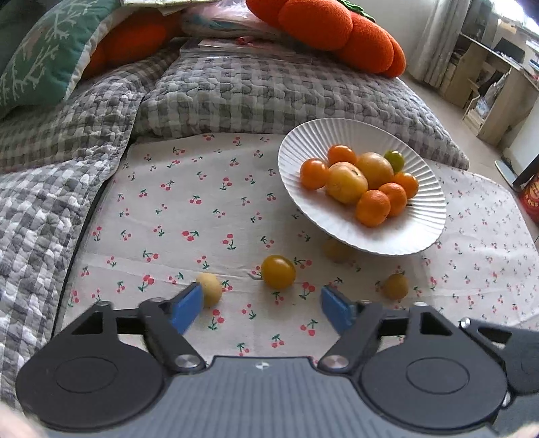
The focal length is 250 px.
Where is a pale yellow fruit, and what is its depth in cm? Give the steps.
Position in the image: (212, 289)
Opposite edges: (205, 272), (215, 305)
Apparent span = √((215 − 205)² + (305 − 272)²) = 34 px
True span ≈ 2.9 cm
Depth = focal length × true span / apparent span = 250 × 2.9 / 34 = 21.3 cm
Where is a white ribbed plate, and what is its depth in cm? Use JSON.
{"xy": [408, 233], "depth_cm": 23.2}
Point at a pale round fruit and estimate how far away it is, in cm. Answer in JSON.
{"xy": [375, 167], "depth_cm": 25.9}
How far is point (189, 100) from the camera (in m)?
0.299
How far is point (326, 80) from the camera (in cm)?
33.8
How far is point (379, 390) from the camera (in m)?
0.043
